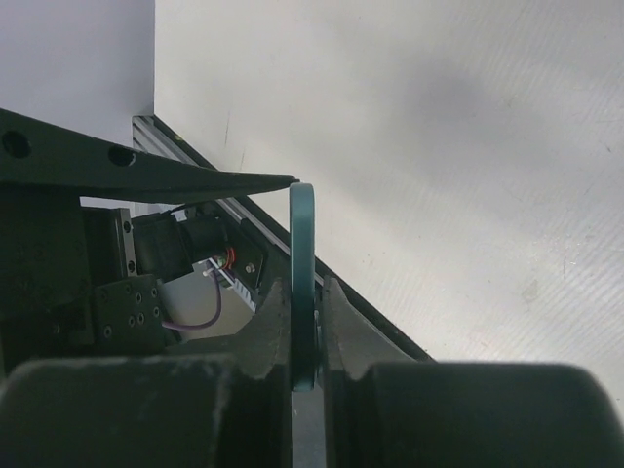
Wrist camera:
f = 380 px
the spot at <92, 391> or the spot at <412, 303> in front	the spot at <92, 391>
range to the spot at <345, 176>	14.7in
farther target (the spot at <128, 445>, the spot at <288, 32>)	the spot at <288, 32>
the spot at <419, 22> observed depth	11.1in
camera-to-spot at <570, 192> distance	9.6in
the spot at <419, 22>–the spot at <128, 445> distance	12.7in
